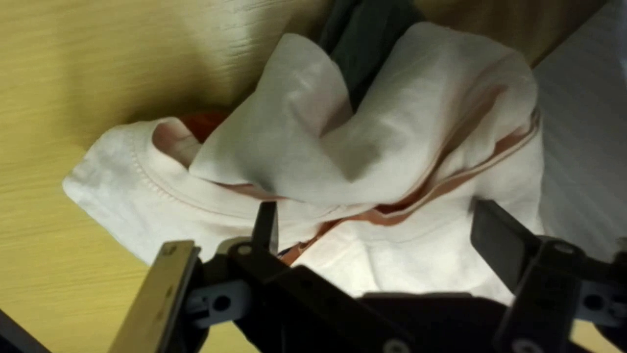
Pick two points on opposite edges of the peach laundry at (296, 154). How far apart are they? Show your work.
True size ≈ 22.3 cm
Edges: (93, 144), (543, 167)
Apparent size = sqrt((543 - 93)^2 + (167 - 144)^2) = 451 px
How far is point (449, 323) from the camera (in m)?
0.083
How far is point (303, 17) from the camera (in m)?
0.197
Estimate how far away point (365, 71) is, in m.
0.177
